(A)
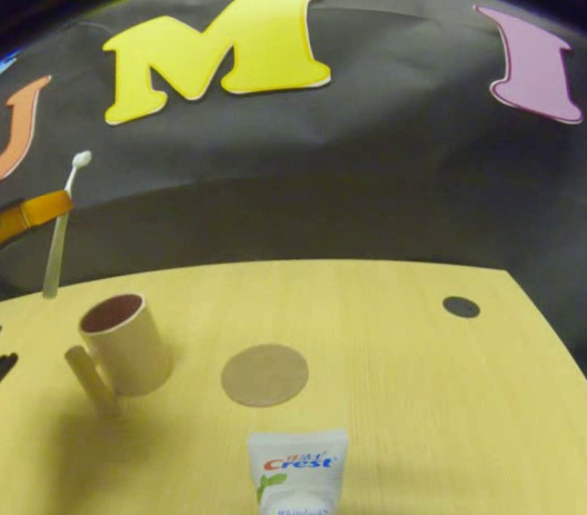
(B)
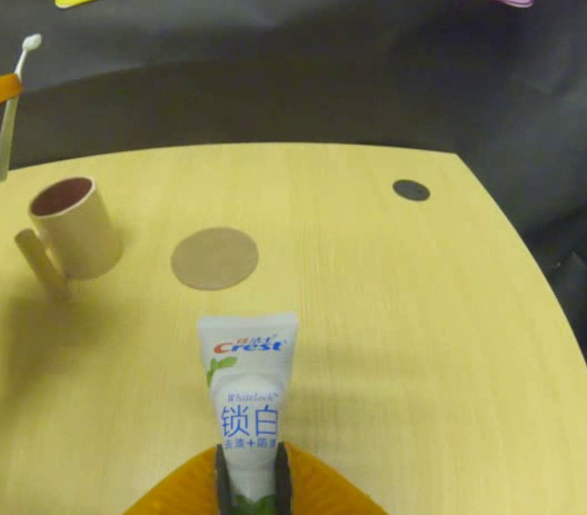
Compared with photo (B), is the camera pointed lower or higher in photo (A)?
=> higher
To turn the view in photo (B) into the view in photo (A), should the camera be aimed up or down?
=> up
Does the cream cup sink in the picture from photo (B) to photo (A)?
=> yes
